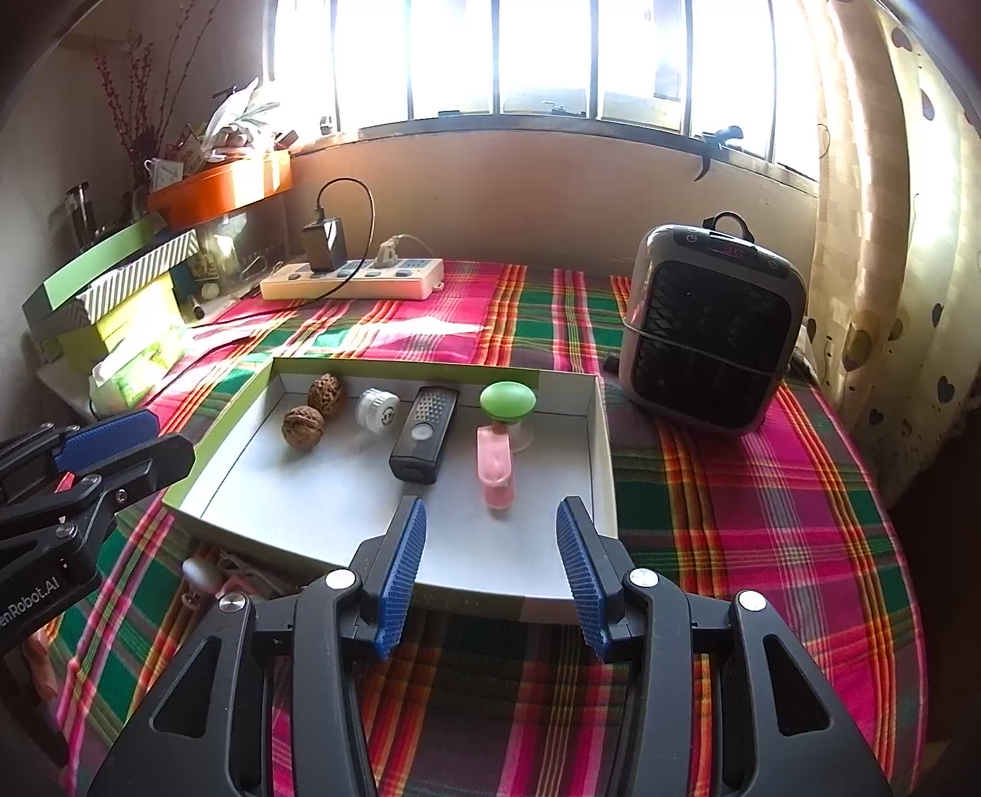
Query: Which way must the small white jar at column 377, row 409 move to reach the tray at column 603, row 454, left or right?
Result: right
Query: In this image, would the black remote at column 425, row 443 be right or left of the tray at column 603, row 454?
Result: left
Query: Looking at this image, is the small white jar at column 377, row 409 too wide for a gripper whose fingers open to 5 cm? Yes or no?
Result: No.
